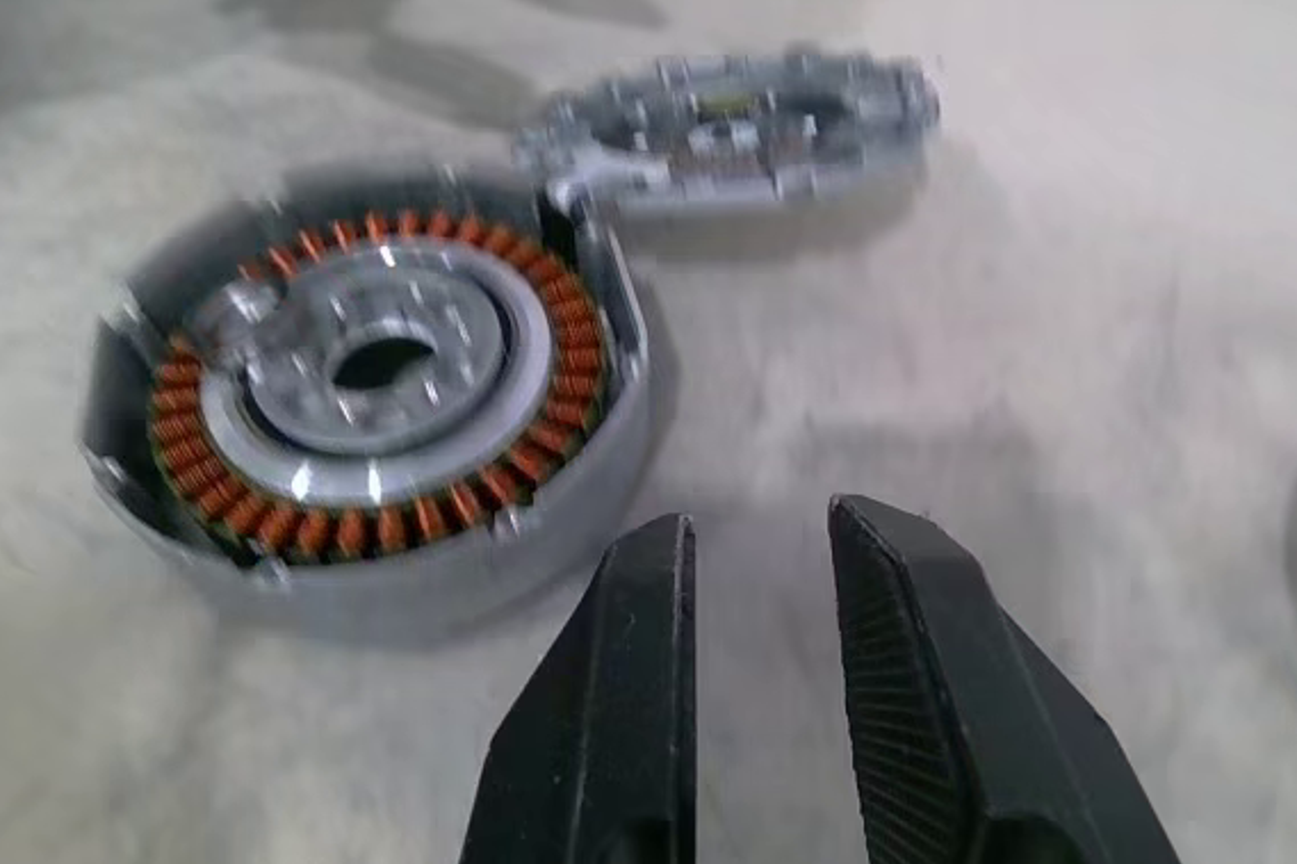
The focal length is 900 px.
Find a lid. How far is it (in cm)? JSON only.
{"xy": [700, 135], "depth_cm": 18.6}
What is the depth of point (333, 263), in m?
0.161
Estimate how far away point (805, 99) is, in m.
0.189
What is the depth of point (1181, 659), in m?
0.146
